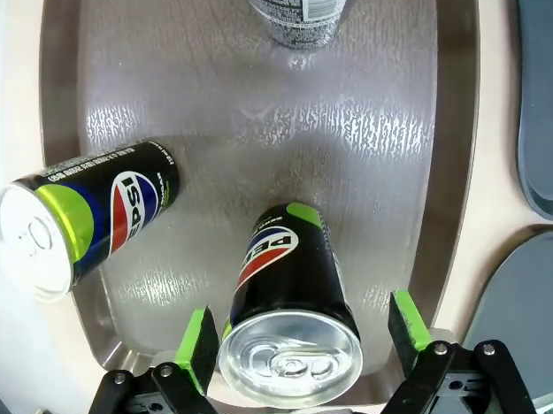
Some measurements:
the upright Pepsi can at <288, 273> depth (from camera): 12.2 centimetres
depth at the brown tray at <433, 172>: 19.3 centimetres
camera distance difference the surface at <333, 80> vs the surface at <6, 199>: 8.7 centimetres
